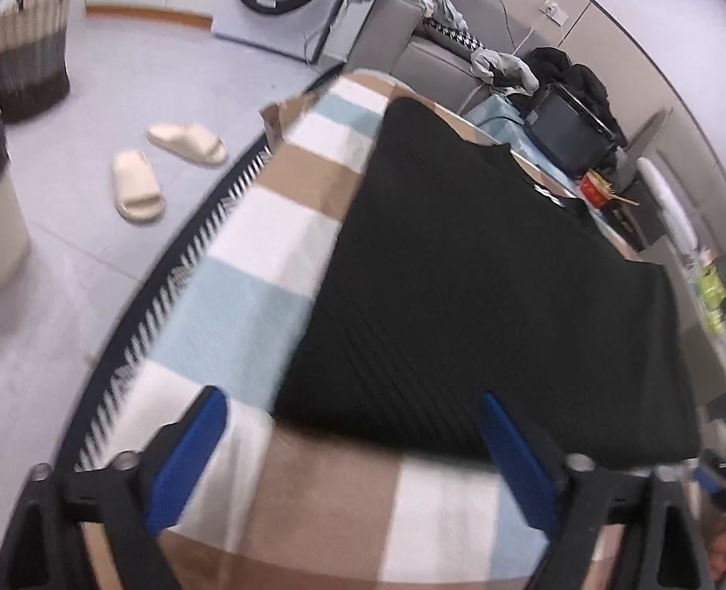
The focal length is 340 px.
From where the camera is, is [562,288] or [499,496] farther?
[562,288]

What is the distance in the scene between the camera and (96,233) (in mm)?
661

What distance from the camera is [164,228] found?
0.753m

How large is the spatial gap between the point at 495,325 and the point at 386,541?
0.474ft

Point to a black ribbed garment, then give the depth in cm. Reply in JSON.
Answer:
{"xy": [485, 291], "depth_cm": 22.0}

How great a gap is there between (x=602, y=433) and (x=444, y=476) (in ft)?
0.473

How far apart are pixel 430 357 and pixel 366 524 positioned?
0.304ft

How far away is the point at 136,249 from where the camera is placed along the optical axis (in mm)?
691

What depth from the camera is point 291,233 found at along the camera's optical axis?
8.77 inches

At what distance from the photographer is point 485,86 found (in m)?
1.318

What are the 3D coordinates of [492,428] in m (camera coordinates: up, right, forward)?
(-0.043, 0.042, 0.099)

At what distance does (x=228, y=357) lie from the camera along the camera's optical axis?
16.3 cm

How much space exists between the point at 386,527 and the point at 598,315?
27.8 cm

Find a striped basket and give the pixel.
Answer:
(29, 52)

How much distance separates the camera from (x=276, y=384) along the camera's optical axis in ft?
0.546

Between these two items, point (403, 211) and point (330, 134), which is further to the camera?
point (330, 134)

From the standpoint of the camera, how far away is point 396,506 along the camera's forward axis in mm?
151

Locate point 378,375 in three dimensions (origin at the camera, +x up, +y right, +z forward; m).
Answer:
(-0.038, 0.007, 0.159)

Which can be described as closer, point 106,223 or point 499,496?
point 499,496
